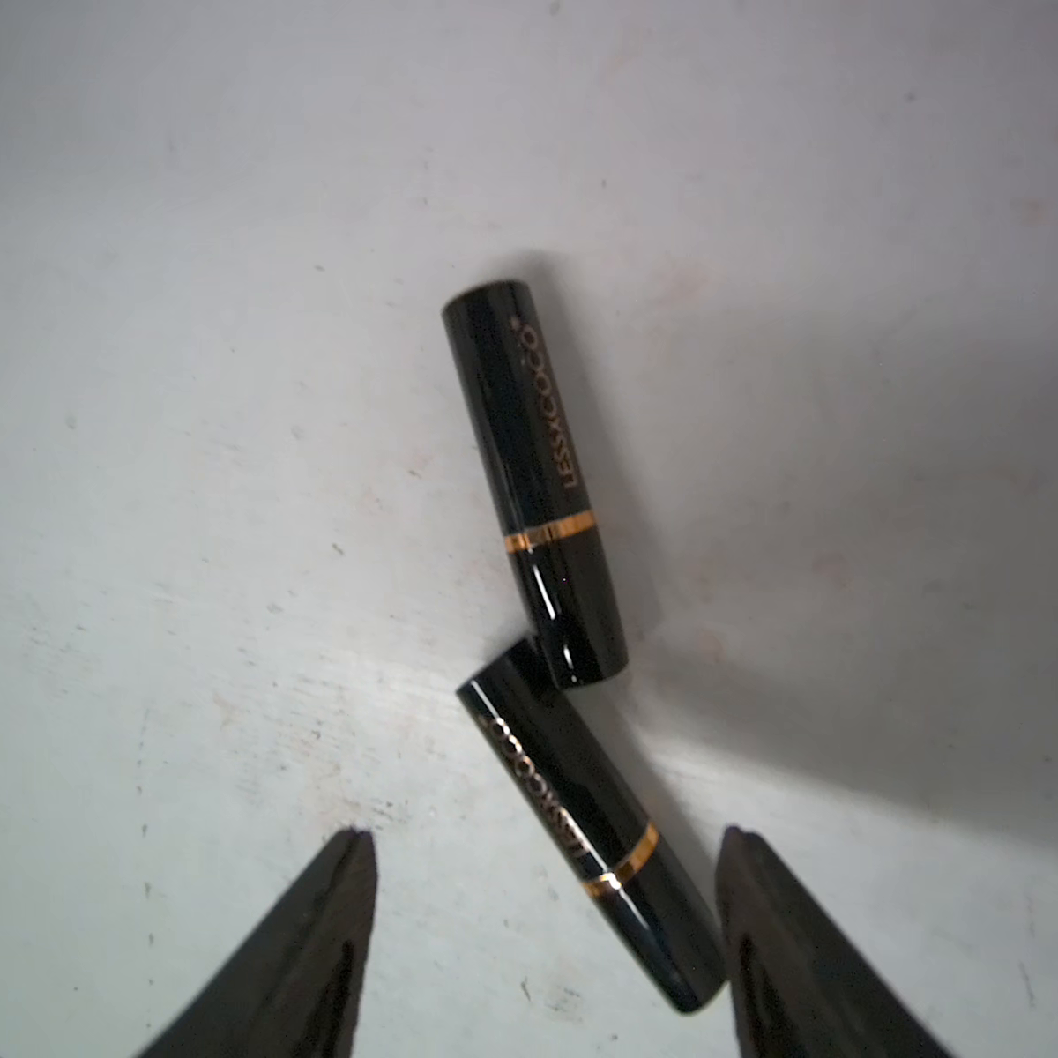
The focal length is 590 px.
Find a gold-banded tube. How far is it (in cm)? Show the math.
Location: (609, 883)
Edges: (591, 896), (659, 833)
Span in the image = √((659 − 591)² + (896 − 833)²) = 93 px
True span ≈ 1.9 cm
Depth = focal length × true span ÷ span in the image = 590 × 1.9 ÷ 93 = 12.1 cm
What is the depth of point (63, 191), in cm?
16.5
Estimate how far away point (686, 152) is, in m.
0.123
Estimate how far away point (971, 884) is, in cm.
12.4
